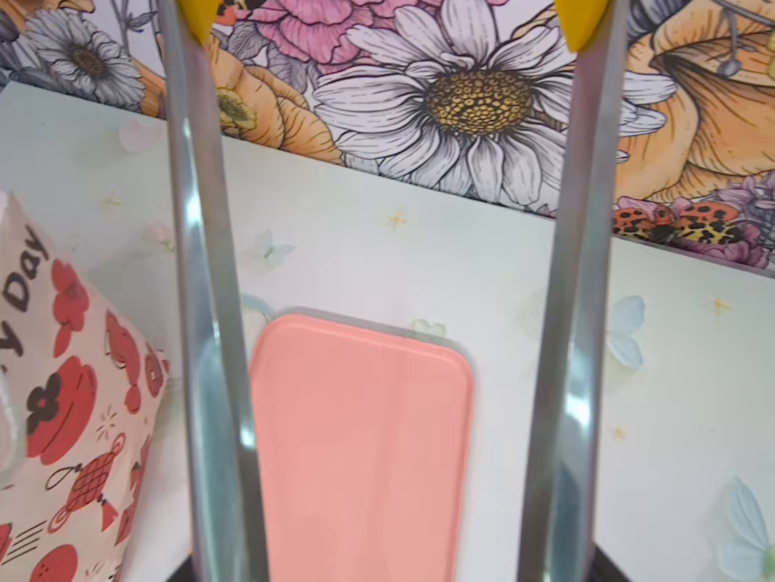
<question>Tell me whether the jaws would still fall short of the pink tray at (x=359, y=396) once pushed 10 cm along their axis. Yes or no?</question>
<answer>Yes</answer>
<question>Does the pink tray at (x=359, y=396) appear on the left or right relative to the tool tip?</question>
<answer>Left</answer>
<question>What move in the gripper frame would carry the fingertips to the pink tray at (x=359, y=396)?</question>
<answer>3.7 cm to the left; 19.5 cm down; 28.4 cm forward</answer>
